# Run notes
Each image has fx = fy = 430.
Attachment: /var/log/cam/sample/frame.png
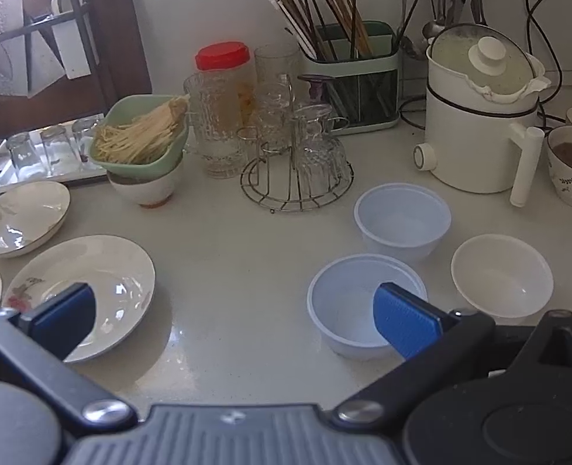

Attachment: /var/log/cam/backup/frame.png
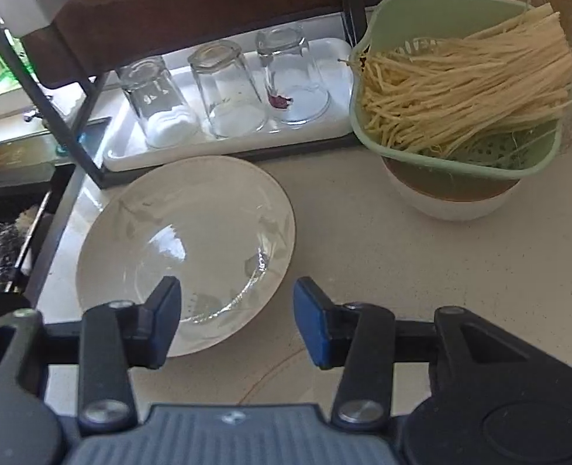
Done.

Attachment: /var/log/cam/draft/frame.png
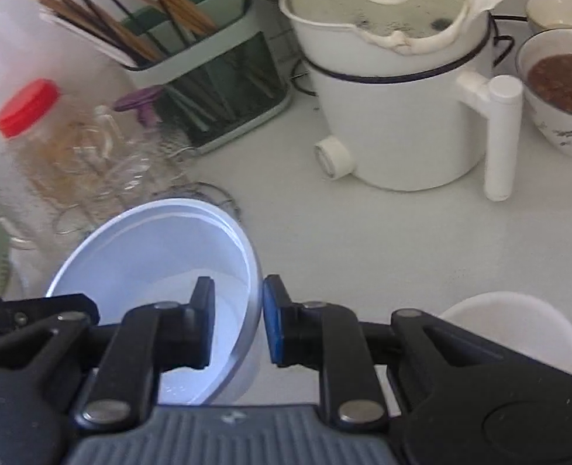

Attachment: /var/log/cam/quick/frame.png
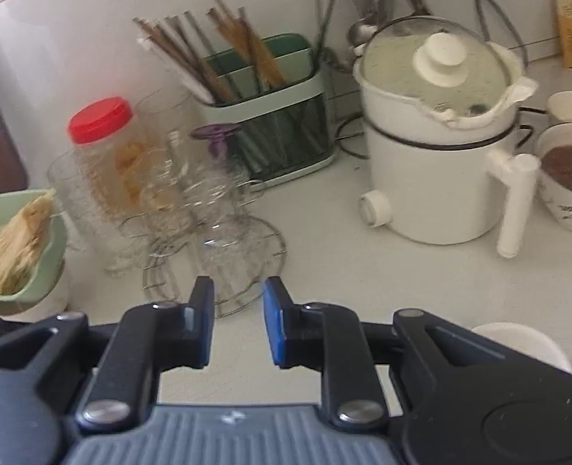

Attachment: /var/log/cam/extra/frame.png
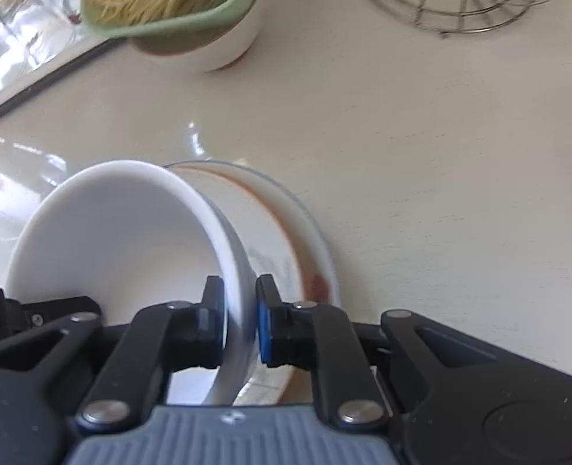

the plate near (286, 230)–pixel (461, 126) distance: 14.8 cm.
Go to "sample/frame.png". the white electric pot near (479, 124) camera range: 51.4 cm.
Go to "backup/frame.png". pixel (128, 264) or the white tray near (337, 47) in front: Pixel (128, 264).
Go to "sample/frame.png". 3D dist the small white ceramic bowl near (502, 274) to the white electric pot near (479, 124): 19.4 cm.
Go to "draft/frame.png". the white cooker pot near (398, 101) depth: 30.4 cm.
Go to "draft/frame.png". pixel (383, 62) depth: 28.0 cm.
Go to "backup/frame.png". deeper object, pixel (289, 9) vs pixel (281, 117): Pixel (281, 117).
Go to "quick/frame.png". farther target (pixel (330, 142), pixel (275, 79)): Pixel (330, 142).
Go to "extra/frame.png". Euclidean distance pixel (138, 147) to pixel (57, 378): 30.7 cm.
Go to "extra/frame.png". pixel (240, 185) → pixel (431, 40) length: 19.5 cm.
